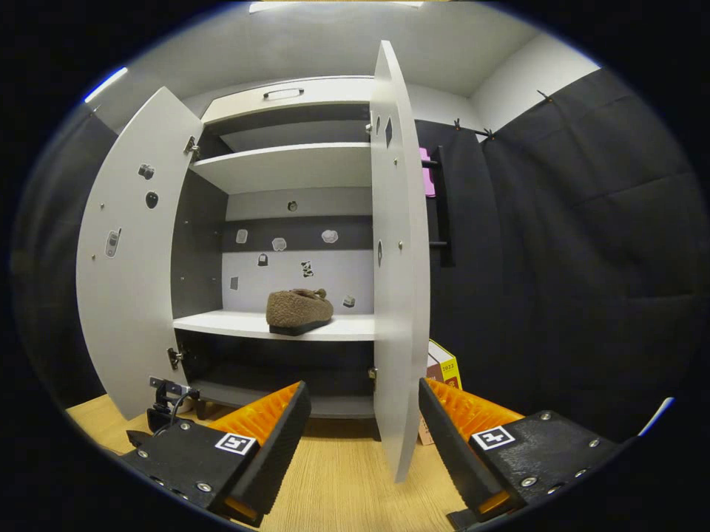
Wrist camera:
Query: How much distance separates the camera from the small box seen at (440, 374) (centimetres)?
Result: Approx. 44.2 centimetres
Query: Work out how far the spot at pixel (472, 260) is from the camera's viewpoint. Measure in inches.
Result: Approx. 34.3 inches
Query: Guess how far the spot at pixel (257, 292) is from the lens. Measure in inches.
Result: Approx. 28.8 inches
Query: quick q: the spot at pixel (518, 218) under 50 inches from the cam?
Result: Yes
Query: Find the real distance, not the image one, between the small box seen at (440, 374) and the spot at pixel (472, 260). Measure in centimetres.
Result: Approx. 59.3 centimetres
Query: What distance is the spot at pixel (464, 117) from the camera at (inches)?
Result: Approx. 62.6 inches
